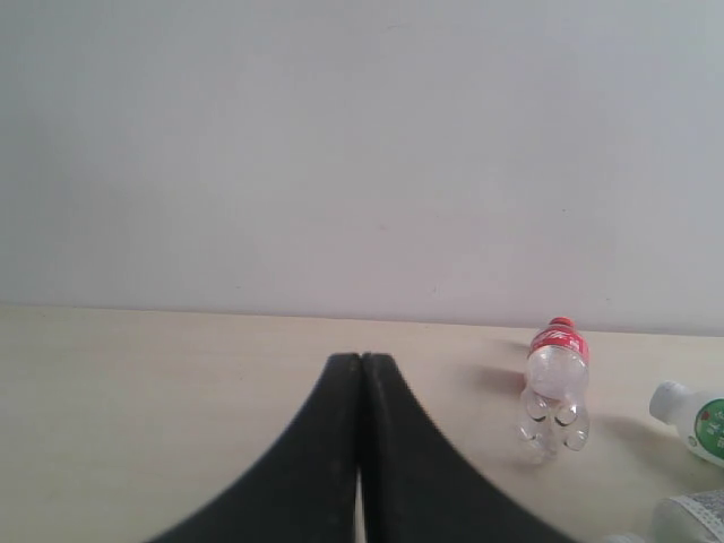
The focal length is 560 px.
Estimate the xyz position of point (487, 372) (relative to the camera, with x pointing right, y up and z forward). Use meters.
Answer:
(0.143, -0.142, 0.629)

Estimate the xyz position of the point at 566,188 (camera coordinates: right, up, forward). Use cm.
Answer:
(25.9, 7.3, 70.3)

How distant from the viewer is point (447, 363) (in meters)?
0.640

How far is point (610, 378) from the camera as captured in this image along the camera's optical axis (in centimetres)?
64.9

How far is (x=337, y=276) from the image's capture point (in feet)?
2.377

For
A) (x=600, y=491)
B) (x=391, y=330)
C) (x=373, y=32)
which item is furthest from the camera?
(x=391, y=330)

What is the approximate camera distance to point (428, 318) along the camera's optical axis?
0.757 m

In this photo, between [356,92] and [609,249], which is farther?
[609,249]

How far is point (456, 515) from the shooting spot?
0.208ft

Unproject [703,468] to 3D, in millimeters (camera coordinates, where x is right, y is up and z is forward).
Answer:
(306, -199, 501)

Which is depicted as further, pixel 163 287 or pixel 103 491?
pixel 163 287

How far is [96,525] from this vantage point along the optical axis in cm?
37.6

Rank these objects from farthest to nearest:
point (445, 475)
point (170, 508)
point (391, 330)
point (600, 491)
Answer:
point (391, 330) → point (600, 491) → point (170, 508) → point (445, 475)

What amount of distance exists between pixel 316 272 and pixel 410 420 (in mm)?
636

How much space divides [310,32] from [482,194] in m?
0.281

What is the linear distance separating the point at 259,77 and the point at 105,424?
389 millimetres

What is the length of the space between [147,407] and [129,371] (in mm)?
70

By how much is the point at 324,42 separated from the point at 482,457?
1.496ft

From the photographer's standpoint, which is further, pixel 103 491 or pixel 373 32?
pixel 373 32

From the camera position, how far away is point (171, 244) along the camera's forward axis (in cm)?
69.3

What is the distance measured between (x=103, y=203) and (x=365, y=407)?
0.656 m

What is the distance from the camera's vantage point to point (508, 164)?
2.253 feet

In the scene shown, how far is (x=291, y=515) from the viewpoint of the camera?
0.205 ft
